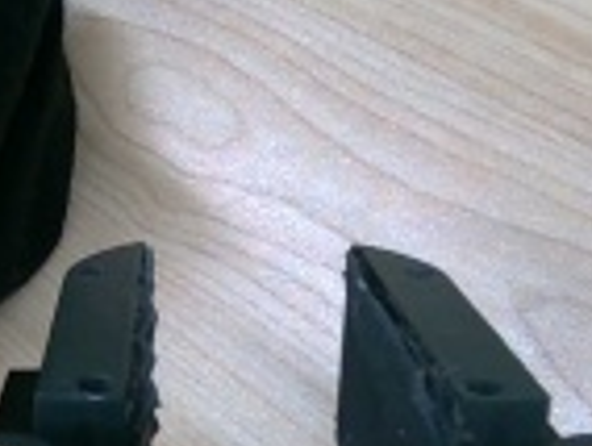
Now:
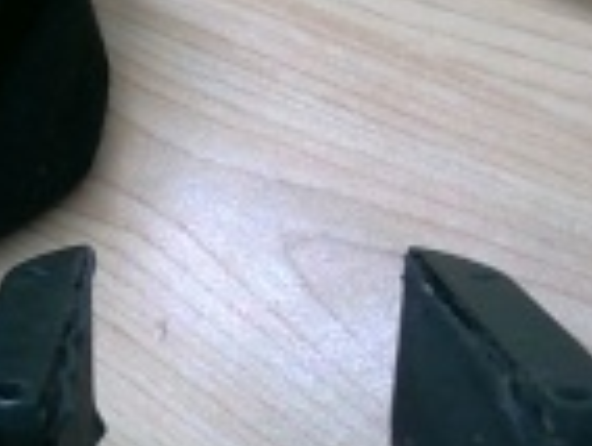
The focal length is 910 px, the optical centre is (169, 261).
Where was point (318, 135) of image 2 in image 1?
[554, 175]
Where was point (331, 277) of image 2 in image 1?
[569, 346]
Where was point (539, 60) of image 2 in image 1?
out of view
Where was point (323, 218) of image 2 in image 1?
[559, 275]
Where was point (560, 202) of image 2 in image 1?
out of view
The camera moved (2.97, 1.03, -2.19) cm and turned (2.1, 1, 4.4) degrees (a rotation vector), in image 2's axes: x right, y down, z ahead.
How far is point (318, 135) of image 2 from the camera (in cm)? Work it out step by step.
Match in image 1: (554, 175)
Lens distortion: small
Without the rotation = (554, 175) rotated by (-2.1, -1, -4.4) degrees = (528, 181)
Disparity in x = 528 − 318 = 210 px
Pixels from centre = 528 − 169 = 359 px
Depth = (focal length × move right − pixels from centre × move ahead) / disparity = (910 × 2.97 − 359 × (-2.19)) / 210 = (2702.7 − (-786.21)) / 210 = 3488.91 / 210 = 16.6 cm
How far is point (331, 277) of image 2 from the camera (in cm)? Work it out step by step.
Match in image 1: (569, 346)
Lens distortion: small
Without the rotation = (569, 346) rotated by (-2.1, -1, -4.4) degrees = (558, 349)
Disparity in x = 558 − 331 = 227 px
Pixels from centre = 558 − 169 = 389 px
Depth = (focal length × move right − pixels from centre × move ahead) / disparity = (910 × 2.97 − 389 × (-2.19)) / 227 = (2702.7 − (-851.91)) / 227 = 3554.61 / 227 = 15.7 cm
